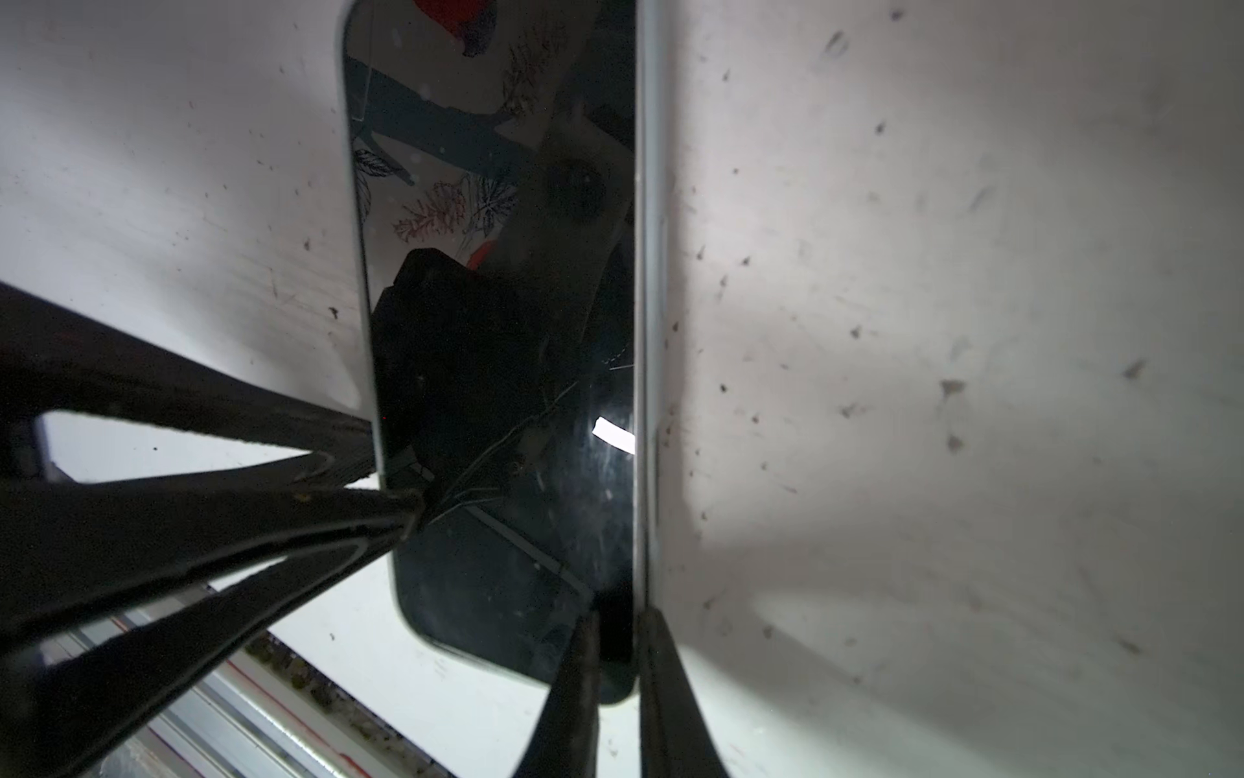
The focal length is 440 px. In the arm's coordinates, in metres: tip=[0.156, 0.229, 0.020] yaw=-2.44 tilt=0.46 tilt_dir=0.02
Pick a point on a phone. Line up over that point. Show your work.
Phone: at (503, 131)
Going straight down, the gripper lands at: (624, 614)
Offset right in the picture: about -0.025 m
Offset up in the picture: about 0.097 m
Picture right, in the arm's axes = (cos(yaw), sin(yaw)) = (cos(-2.44), sin(-2.44)) = (-0.764, -0.645)
Picture up, in the arm's axes = (-sin(yaw), cos(yaw)) = (0.645, -0.764)
Move = offset right * picture right + offset up * picture up = -0.025 * (-0.764, -0.645) + 0.097 * (0.645, -0.764) = (0.082, -0.058) m
Target = tip + move = (0.156, 0.229) + (0.082, -0.058) = (0.238, 0.171) m
Length of the move = sqrt(0.082^2 + (-0.058)^2) = 0.100 m
Already lined up (within 0.02 m)? 0.100 >= 0.02, so no
